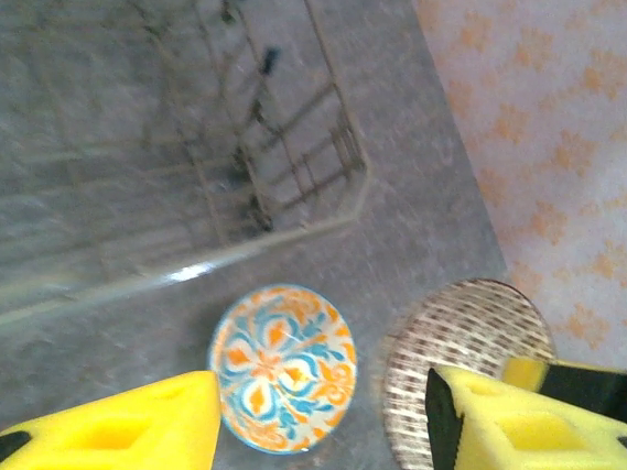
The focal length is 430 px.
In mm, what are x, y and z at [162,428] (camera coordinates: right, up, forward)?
(-23, -30, 68)

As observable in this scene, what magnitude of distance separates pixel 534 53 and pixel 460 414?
1.943 ft

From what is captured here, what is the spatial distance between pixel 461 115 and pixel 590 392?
0.510 metres

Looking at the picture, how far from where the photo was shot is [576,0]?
48.8 centimetres

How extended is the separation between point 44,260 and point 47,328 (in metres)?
0.048

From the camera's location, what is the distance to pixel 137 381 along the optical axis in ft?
1.052

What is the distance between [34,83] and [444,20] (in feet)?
1.794

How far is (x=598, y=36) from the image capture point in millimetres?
478

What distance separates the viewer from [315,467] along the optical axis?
0.371 m

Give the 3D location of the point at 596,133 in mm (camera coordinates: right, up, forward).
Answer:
(332, 119, 500)

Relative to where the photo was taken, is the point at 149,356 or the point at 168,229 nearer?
the point at 149,356

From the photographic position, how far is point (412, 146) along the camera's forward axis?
0.527 metres

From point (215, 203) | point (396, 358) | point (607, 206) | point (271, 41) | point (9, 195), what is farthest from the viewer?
point (607, 206)

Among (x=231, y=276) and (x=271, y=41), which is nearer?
(x=231, y=276)

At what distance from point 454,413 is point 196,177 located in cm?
34.3

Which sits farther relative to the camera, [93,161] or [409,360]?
[93,161]

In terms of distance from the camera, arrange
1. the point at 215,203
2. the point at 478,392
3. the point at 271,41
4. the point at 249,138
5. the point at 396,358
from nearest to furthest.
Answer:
the point at 478,392 < the point at 396,358 < the point at 215,203 < the point at 249,138 < the point at 271,41

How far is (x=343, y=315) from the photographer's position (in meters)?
0.420

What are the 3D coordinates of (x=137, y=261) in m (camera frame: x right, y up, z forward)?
(-0.138, -0.021, 0.340)

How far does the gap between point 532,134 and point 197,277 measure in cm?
46.5

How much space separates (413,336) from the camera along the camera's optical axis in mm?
270

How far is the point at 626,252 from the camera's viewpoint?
19.72 inches

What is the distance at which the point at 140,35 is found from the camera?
38.7 centimetres
